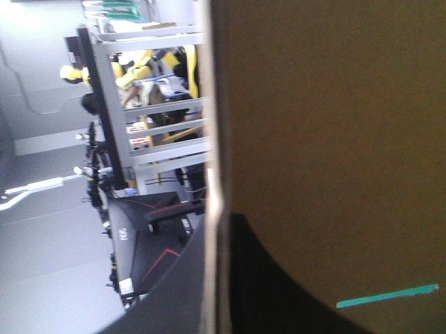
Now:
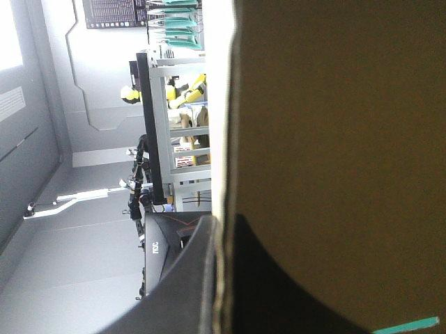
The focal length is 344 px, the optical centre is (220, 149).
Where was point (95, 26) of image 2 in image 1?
[20, 0]
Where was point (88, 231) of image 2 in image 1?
[44, 222]
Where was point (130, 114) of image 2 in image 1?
[74, 95]
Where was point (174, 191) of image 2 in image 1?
[135, 174]
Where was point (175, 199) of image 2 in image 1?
[136, 182]
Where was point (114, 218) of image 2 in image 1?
[72, 206]
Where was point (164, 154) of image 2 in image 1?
[120, 138]
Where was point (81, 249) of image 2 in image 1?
[40, 242]
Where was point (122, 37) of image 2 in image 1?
[52, 10]
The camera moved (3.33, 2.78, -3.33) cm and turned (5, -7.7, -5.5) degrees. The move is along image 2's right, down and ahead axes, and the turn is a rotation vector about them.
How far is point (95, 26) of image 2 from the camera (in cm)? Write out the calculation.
In image 1: (20, 0)
Lens distortion: small
Without the rotation = (20, 0) rotated by (-5, 7.7, 5.5) degrees = (95, 28)
Disparity in y = 28 - 26 = 2 px, too small to triangulate
Depth ≈ 457.9 cm
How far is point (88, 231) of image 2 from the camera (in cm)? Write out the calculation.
In image 1: (44, 222)
Lens distortion: small
Without the rotation = (44, 222) rotated by (-5, 7.7, 5.5) degrees = (89, 234)
Disparity in y = 234 - 231 = 3 px, too small to triangulate
Depth ≈ 381.4 cm
